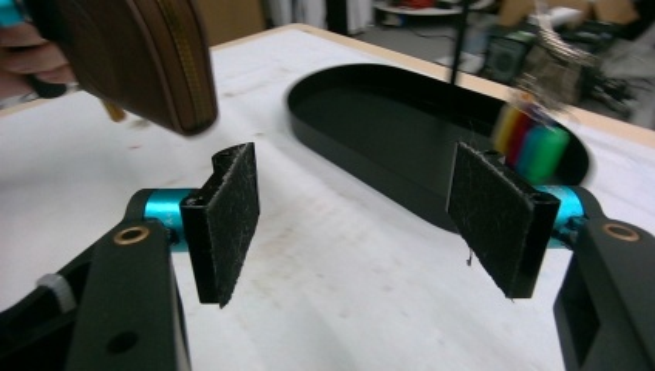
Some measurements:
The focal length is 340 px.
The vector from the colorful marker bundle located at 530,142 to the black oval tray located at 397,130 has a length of 13.2 centimeters.
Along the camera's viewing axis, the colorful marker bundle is 24.4 centimeters out.
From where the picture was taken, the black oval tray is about 34.9 centimeters away.
